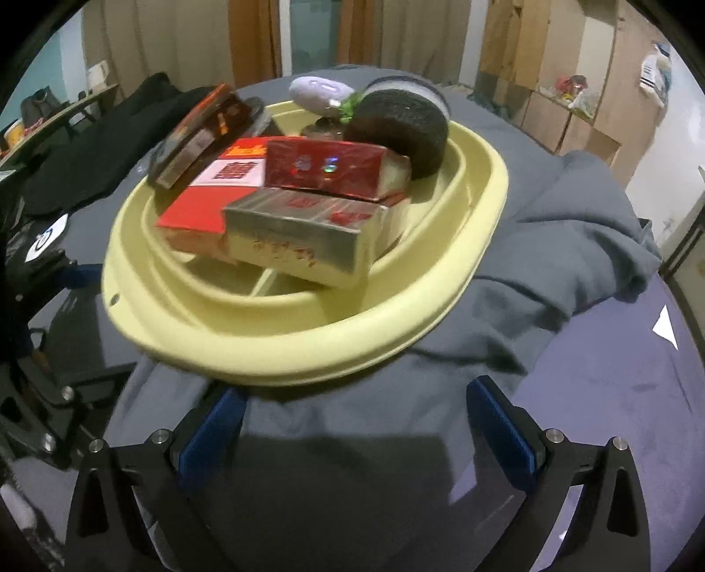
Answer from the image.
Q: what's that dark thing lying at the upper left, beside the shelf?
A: it looks like a piece of black cloth or clothing.
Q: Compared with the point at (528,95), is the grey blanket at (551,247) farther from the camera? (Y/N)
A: N.
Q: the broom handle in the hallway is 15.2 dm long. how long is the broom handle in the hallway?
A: 15.2 dm
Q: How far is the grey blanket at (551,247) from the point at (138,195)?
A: Approx. 0.27 meters.
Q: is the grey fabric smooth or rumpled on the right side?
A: rumpled, with folds
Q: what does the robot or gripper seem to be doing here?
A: handling a tub of small items
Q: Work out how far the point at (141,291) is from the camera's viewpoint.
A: Approx. 0.10 meters.
